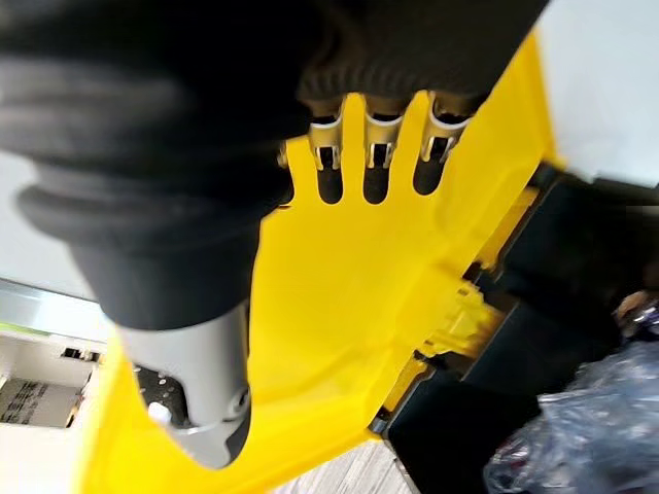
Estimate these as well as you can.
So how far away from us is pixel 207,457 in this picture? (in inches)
3.6 in
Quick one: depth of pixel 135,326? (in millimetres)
73 mm
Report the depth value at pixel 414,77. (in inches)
2.9 in
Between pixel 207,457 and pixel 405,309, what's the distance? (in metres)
0.285 m
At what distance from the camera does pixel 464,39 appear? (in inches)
2.6 in
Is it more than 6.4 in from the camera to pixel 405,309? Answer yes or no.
yes
